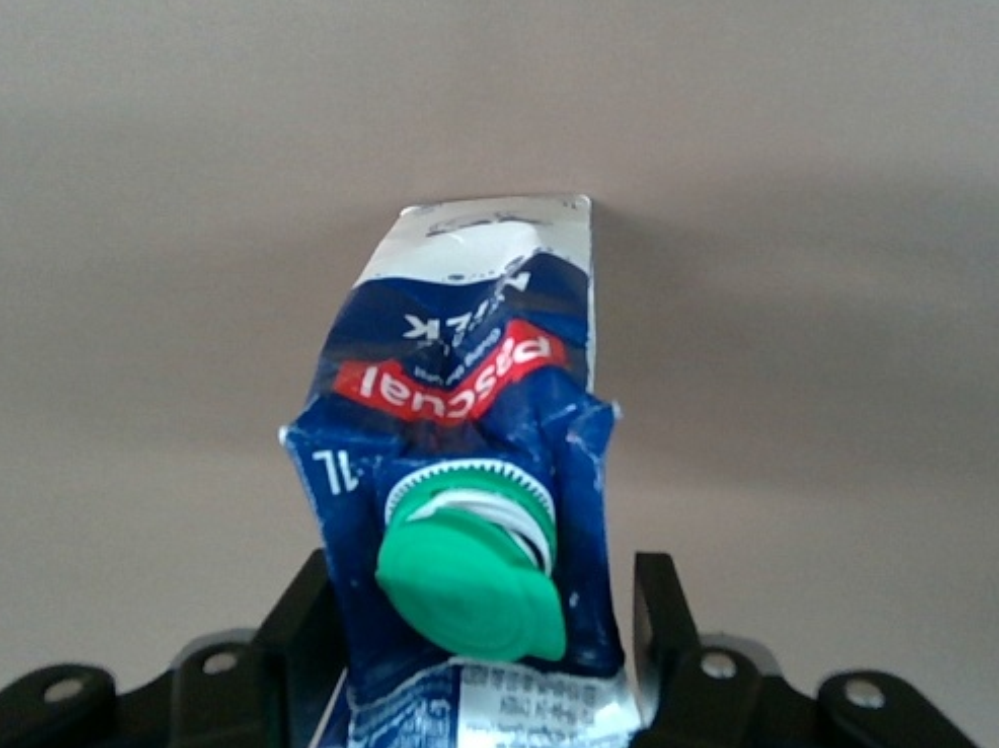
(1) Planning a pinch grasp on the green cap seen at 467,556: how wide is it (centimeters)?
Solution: The green cap seen at 467,556: about 3.0 centimeters.
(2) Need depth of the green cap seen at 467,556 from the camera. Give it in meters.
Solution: Somewhere near 0.133 meters.
